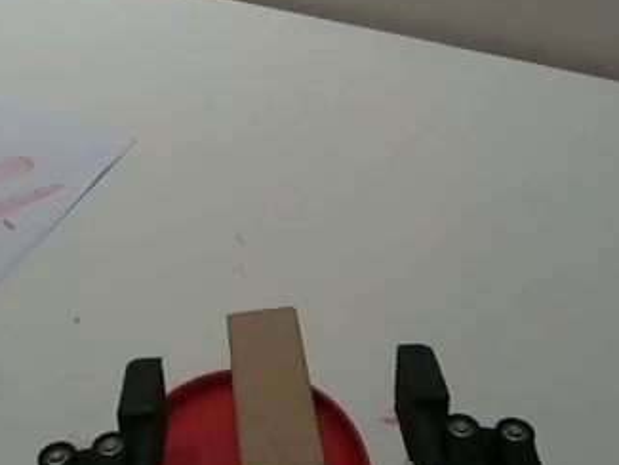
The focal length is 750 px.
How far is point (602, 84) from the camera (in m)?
0.357
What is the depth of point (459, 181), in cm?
30.4
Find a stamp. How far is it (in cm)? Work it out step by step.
Position in the image: (279, 444)
Endpoints: (237, 426), (315, 416)
Size in the image = √((315 - 237)² + (426 - 416)²) = 79 px
Real size ≈ 1.6 cm
Depth = focal length · real size / size in the image = 750 · 1.6 / 79 = 15.2 cm
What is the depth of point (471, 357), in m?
0.237
